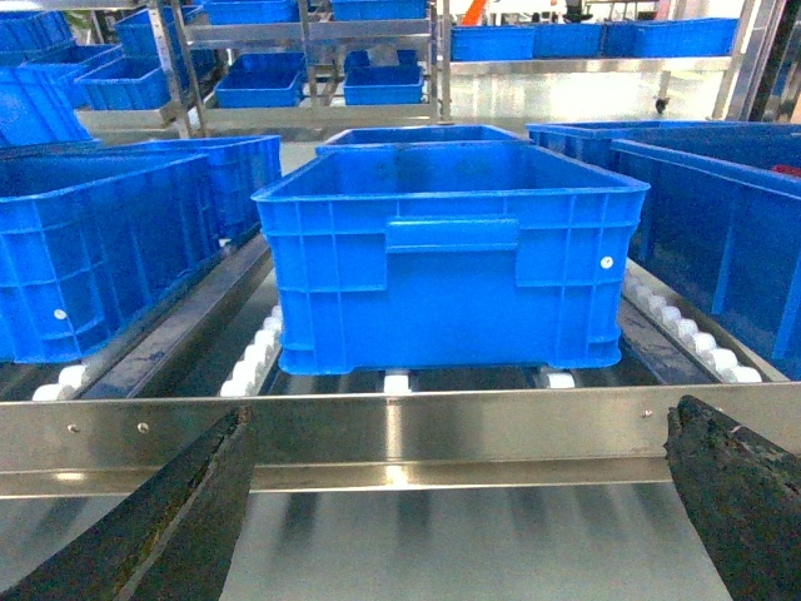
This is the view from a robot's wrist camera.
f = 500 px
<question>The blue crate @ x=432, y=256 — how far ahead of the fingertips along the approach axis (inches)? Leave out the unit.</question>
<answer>11.7</answer>
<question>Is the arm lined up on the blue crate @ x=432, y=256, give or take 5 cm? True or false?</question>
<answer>False.</answer>
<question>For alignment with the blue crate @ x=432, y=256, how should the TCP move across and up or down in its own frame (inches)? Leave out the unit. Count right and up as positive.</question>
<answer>[0.2, -3.7]</answer>
